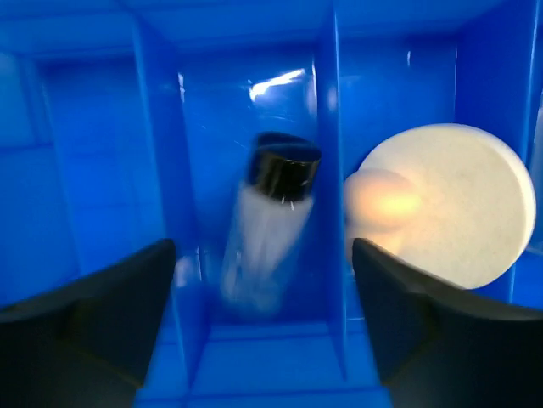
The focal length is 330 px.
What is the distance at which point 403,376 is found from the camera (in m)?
0.090

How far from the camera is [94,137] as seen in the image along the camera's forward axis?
199 mm

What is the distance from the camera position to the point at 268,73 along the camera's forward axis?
19.0cm

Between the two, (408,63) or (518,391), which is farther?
(408,63)

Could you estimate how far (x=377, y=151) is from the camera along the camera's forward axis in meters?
0.177

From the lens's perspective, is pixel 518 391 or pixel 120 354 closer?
pixel 518 391

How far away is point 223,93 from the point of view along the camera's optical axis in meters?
0.193

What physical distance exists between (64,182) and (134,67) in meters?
0.083

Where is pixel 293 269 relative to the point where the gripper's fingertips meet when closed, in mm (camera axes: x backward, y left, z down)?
(-65, -19, 23)

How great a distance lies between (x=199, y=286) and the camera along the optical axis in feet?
0.677

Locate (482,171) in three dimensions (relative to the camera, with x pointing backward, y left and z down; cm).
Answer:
(-14.9, -9.4, -1.7)

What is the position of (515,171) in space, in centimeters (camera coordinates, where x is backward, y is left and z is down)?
(-14.3, -10.5, -1.6)

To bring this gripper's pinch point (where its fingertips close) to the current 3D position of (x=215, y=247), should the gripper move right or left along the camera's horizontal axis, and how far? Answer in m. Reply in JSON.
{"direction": "left", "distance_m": 0.031}

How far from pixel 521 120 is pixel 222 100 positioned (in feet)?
0.489

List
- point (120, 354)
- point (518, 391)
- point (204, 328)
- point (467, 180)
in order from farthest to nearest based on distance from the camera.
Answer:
point (204, 328), point (467, 180), point (120, 354), point (518, 391)

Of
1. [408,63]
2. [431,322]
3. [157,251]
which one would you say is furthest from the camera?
[408,63]

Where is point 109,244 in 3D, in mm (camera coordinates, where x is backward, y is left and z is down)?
(-214, 107, 23)

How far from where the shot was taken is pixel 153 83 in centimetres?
15.0

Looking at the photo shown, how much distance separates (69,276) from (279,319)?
0.137m

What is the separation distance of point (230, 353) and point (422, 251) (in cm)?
12.7

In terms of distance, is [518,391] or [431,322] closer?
[518,391]

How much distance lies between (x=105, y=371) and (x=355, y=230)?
0.379 ft

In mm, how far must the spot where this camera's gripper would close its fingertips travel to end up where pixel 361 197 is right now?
51

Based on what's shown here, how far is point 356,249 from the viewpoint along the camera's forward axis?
14.1cm

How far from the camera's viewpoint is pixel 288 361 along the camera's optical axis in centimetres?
19.1

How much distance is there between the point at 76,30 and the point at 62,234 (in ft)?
0.394

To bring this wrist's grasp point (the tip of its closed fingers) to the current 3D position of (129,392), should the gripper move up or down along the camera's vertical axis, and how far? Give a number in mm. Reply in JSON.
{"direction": "down", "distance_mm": 42}
